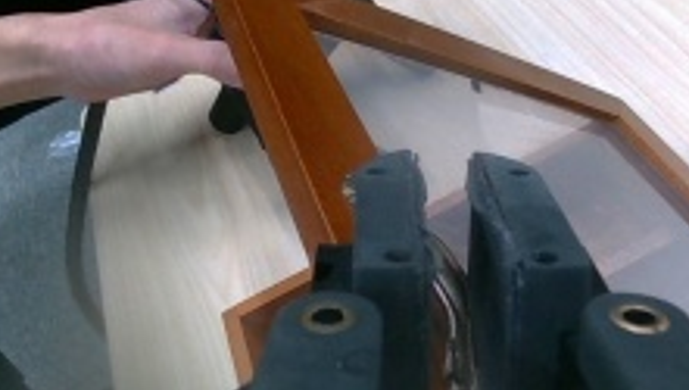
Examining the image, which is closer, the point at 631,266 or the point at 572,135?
the point at 631,266

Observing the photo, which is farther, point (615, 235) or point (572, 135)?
point (572, 135)

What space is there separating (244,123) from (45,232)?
1.275 meters

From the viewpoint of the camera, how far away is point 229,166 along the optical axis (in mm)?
446

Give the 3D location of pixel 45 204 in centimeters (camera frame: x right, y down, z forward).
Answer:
(-70.2, 2.1, 163.8)

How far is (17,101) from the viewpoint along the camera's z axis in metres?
0.397

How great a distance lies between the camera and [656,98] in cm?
36.5

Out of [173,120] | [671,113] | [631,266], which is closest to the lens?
[631,266]

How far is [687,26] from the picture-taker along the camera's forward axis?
38.8 centimetres

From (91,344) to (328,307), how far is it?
1.371 m

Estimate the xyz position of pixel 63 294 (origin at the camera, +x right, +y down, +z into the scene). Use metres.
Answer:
(-0.574, 0.204, 1.435)

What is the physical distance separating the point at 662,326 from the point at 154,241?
1.272ft

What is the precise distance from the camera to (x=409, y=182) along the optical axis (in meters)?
0.104

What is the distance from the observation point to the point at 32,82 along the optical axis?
1.247 ft

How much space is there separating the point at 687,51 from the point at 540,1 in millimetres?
106

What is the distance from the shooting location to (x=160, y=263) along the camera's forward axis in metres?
0.413

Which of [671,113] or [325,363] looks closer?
[325,363]

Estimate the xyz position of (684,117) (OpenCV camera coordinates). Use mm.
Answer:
(182, -42, 351)

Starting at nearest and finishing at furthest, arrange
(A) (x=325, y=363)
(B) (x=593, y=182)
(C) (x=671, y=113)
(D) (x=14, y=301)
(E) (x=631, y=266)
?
1. (A) (x=325, y=363)
2. (E) (x=631, y=266)
3. (B) (x=593, y=182)
4. (C) (x=671, y=113)
5. (D) (x=14, y=301)

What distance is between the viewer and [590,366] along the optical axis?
68mm

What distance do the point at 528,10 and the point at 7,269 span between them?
1.423 m

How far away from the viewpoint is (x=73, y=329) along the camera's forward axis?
4.489 feet
